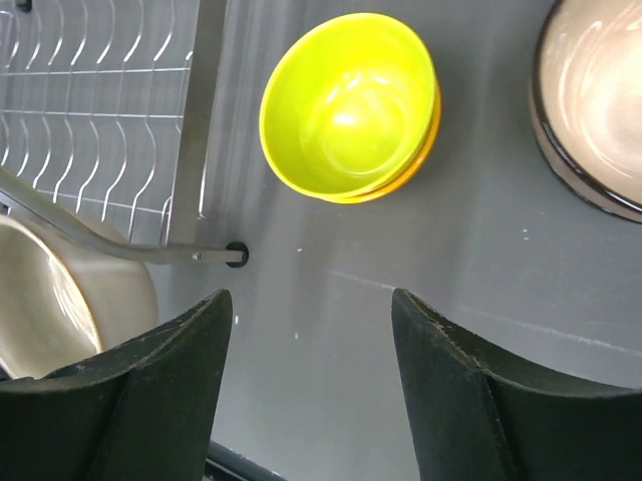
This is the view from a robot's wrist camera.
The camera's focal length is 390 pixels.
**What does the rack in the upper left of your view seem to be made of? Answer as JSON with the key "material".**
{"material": "metal"}

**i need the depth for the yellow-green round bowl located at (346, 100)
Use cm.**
about 28.3 centimetres

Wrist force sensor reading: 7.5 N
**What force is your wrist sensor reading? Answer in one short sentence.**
My wrist force sensor reads 7.5 N.

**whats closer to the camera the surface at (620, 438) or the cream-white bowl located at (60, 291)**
the surface at (620, 438)

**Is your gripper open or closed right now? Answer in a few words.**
It is open.

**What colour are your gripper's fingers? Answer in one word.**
Black

